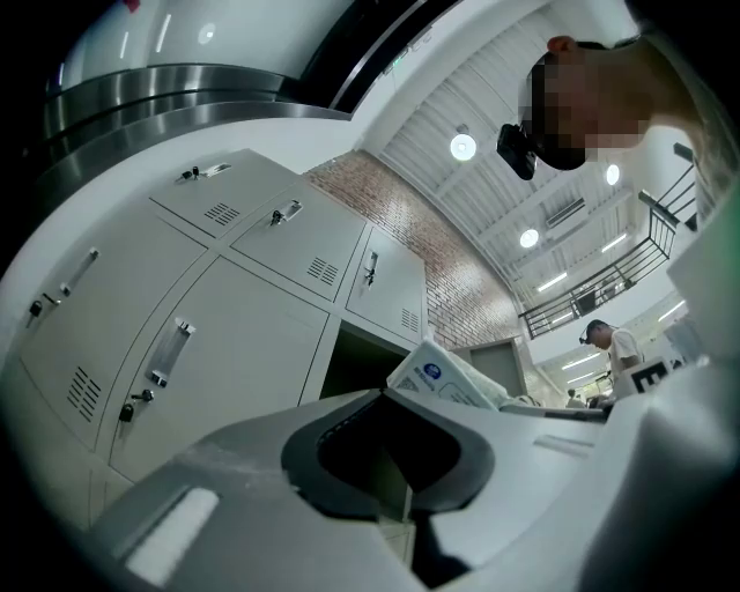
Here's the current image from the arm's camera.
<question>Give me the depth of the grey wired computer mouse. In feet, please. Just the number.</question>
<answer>Not in view</answer>
<question>What is the true 3D distance from the spot at pixel (308, 313) to the pack seen at (445, 376) in feet? Just the number.</question>
<answer>0.9</answer>
